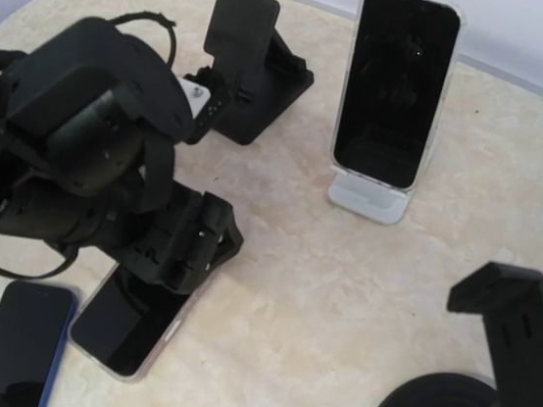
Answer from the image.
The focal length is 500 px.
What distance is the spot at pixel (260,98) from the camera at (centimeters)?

49.5 cm.

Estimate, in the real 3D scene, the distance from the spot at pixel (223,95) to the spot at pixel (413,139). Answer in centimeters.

14.1 cm.

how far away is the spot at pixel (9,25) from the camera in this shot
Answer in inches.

25.1 in.

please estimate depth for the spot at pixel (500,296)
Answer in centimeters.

14.7 cm.

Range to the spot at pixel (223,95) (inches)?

13.4 in.

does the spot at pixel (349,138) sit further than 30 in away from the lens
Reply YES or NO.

NO.

